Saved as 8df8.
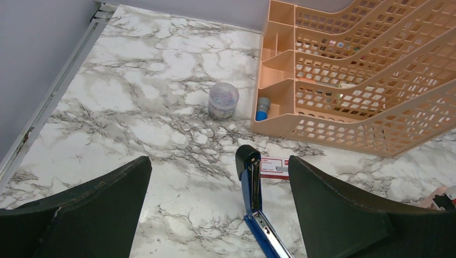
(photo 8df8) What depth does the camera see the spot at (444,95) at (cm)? 32.5 centimeters
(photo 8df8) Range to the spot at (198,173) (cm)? 42.7 centimeters
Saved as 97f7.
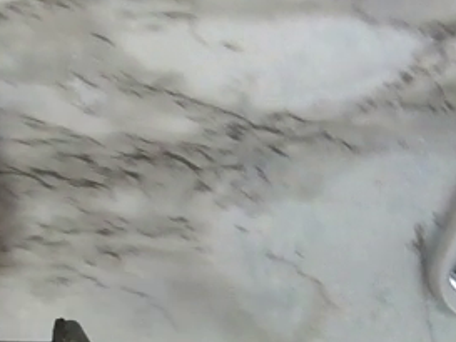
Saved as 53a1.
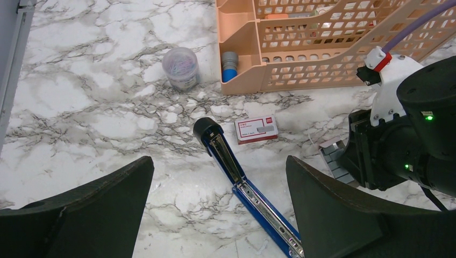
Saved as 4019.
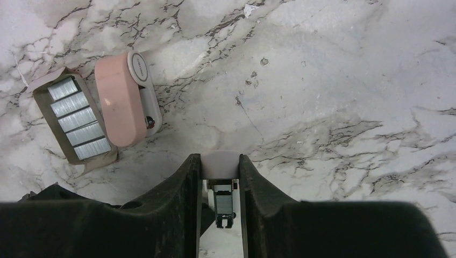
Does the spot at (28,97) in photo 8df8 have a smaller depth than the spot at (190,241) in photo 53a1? No
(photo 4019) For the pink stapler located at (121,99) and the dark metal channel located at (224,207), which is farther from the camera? The dark metal channel
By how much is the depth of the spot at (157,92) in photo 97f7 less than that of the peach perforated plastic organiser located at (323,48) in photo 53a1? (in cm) 24.6 centimeters
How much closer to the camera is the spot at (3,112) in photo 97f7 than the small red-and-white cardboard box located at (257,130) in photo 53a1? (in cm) 19.1 centimeters
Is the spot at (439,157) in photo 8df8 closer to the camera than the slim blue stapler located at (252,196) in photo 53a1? No
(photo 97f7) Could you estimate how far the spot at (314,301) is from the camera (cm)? 21.2 centimeters
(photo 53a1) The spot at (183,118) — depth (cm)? 41.1 centimeters
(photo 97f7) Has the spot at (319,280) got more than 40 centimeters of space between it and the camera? No
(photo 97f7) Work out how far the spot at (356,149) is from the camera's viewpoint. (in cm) 20.7 centimeters
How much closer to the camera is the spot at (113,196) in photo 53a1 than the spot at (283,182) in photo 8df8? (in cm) 34.5 centimeters
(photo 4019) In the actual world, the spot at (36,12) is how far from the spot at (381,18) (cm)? 25.5 centimeters
